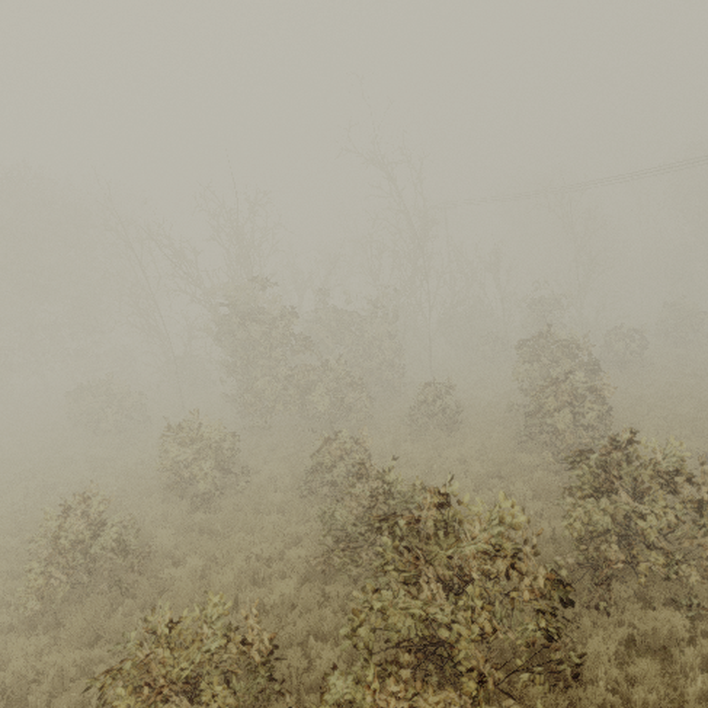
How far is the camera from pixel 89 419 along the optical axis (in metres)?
21.8

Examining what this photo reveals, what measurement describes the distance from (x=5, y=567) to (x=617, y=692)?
40.0 feet

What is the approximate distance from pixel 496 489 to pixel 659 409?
8.60m

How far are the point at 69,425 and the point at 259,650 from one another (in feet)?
67.8

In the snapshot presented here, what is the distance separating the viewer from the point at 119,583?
977 cm

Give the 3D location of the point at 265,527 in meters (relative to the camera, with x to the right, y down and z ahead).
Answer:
(-2.01, 3.99, 10.82)

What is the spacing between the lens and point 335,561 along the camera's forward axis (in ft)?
27.1

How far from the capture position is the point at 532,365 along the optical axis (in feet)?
57.0

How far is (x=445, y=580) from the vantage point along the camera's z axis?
630 cm

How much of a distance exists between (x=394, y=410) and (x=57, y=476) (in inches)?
503

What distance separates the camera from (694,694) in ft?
19.7

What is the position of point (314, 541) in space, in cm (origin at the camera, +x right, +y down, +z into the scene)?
(-88, 435, 1085)

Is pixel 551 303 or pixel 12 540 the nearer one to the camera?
pixel 12 540

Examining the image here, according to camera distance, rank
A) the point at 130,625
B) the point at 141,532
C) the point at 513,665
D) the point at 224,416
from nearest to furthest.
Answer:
1. the point at 513,665
2. the point at 130,625
3. the point at 141,532
4. the point at 224,416

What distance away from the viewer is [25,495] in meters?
14.6

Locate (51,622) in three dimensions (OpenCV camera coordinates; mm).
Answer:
(-5717, 5121, 9145)

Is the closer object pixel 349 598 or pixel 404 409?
pixel 349 598

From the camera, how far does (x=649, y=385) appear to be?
68.8 ft

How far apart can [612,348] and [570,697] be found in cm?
2136

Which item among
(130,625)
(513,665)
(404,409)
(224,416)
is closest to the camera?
(513,665)

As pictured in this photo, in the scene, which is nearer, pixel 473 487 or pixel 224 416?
pixel 473 487

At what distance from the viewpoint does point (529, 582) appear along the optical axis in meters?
5.00
